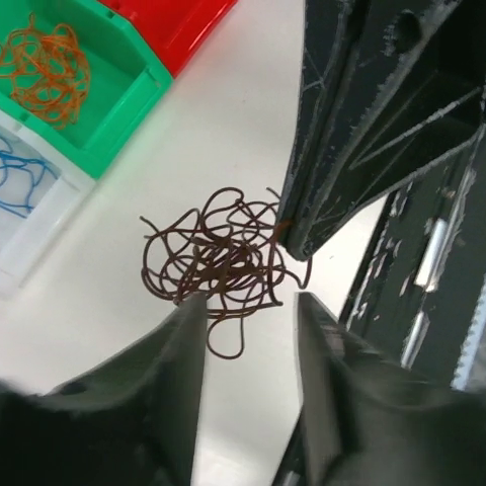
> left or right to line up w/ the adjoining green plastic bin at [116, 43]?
Left.
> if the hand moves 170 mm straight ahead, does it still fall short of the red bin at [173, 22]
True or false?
True.
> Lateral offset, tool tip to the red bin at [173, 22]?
7.2 cm to the left.
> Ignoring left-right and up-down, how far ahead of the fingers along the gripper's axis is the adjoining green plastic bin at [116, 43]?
30.2 cm.
